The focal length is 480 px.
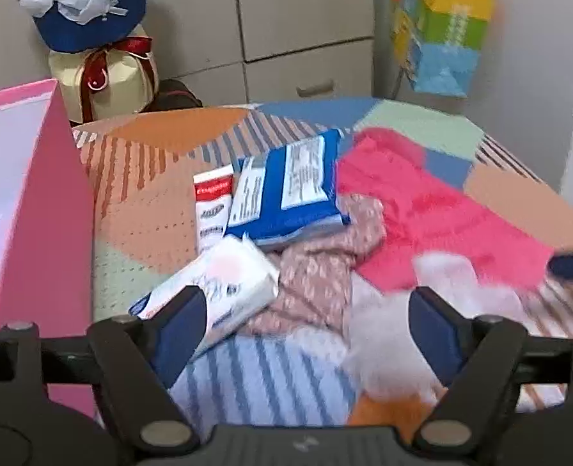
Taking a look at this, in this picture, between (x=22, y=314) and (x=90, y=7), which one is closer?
(x=22, y=314)

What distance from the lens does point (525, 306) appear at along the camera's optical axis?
0.27 meters

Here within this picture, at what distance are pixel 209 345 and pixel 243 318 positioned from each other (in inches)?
0.96

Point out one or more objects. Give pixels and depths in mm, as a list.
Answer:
- colourful paper bag (446,39): 707 mm
- blue wipes pack (292,192): 306 mm
- red-and-white carton (213,205): 354 mm
- white tissue pack (222,282): 260 mm
- pink box (43,186): 234 mm
- fluffy pink cloth (433,218): 305 mm

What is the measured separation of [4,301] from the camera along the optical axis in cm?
15.5

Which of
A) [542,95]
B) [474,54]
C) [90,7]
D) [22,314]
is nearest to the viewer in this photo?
[22,314]

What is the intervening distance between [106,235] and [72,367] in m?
0.28

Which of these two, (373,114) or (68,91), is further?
(68,91)

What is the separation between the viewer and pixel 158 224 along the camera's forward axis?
0.36m

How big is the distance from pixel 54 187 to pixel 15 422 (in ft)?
0.75

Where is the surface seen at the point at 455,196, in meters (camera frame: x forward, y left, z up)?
(0.310, -0.114, 0.024)

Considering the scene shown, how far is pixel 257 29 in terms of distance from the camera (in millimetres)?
1016

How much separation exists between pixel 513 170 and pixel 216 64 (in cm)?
80.6

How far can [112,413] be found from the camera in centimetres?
7.0

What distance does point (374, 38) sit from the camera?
1165 millimetres

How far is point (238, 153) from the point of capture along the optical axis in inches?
17.41

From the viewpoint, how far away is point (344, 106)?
515 millimetres

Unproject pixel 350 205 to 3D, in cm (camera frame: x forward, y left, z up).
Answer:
(31.1, -4.2, 1.8)
